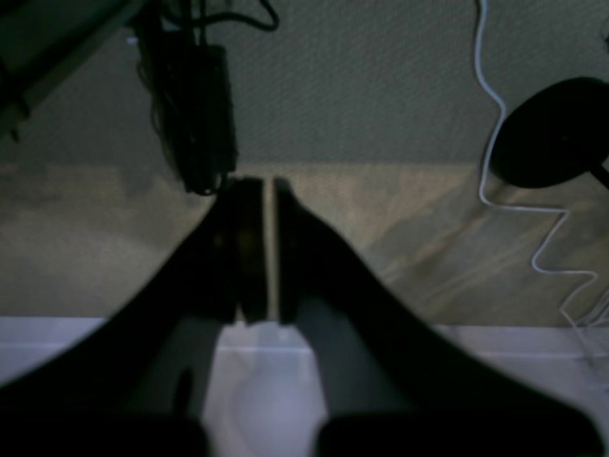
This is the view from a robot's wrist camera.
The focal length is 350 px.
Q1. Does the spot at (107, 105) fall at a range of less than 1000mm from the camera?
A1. yes

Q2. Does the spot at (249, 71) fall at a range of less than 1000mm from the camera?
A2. yes

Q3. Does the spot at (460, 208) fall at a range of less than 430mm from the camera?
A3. no

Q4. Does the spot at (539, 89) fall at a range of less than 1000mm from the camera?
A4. yes

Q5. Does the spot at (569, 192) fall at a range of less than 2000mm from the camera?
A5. yes

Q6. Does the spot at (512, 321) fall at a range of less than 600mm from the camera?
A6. no

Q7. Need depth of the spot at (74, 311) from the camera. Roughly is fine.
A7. around 1031mm

